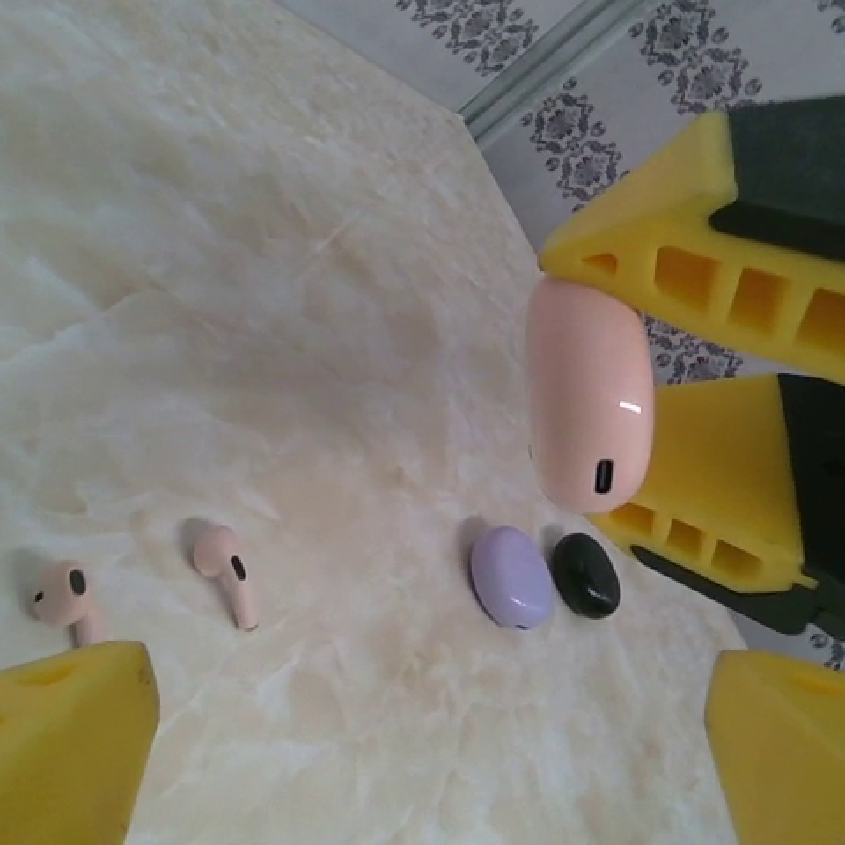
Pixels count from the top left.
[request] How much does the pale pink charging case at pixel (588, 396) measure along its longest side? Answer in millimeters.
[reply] I'd guess 42 millimeters.
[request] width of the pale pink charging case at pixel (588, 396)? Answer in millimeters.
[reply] I'd put it at 21 millimeters.
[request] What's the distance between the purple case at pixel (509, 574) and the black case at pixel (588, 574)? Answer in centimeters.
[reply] Estimated: 8.3 centimeters.
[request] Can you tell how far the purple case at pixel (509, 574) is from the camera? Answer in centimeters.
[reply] I'd estimate 31.3 centimeters.
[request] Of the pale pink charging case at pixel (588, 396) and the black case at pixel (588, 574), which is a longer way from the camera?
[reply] The more distant is the black case.
